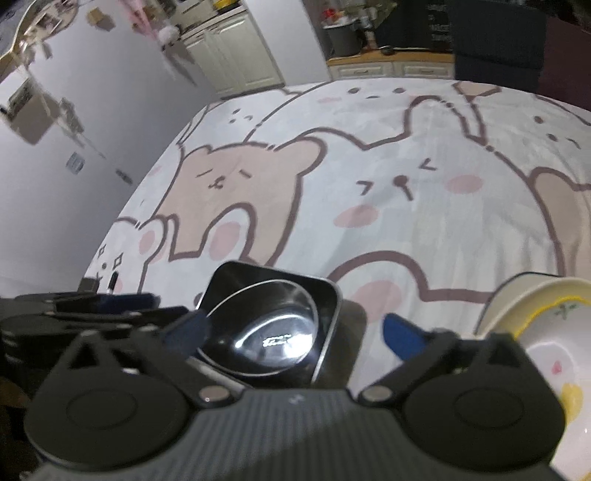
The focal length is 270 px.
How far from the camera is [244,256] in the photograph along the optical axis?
1.113ft

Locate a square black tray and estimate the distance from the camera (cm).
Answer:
(330,296), 22.1 cm

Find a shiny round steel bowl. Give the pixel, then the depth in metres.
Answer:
[275, 327], 0.274 metres

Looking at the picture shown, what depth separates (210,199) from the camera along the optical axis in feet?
1.406

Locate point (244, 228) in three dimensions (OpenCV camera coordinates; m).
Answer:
(-0.068, -0.032, 0.365)

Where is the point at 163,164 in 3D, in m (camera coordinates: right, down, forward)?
(-0.314, -0.206, 0.579)

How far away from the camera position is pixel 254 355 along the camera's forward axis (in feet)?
0.872

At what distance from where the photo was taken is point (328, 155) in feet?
1.248

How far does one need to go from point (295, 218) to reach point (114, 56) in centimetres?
94.3

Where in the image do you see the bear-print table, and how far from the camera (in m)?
(424, 222), 0.274 m

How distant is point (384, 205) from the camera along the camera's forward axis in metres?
0.304

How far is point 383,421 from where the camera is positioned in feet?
0.154

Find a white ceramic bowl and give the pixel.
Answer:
[546, 333]

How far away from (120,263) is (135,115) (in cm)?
65.9

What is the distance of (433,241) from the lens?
260mm

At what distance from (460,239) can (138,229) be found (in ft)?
1.726

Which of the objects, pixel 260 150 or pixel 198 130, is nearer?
pixel 260 150

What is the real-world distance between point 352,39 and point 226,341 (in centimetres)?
215.4

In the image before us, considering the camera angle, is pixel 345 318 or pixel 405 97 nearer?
pixel 345 318

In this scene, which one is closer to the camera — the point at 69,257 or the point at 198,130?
the point at 198,130

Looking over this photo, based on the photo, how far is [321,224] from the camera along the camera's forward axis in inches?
12.66
